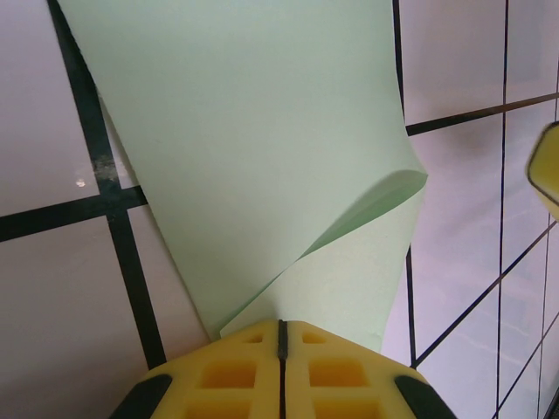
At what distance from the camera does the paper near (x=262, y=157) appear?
About 8.6 cm

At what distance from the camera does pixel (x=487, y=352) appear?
About 20.9 cm

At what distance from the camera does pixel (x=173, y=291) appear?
About 7.6 cm

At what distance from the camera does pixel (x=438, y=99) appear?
About 13.9 cm

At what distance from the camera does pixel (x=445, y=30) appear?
About 13.5 cm

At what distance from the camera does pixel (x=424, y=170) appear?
About 13.7 cm

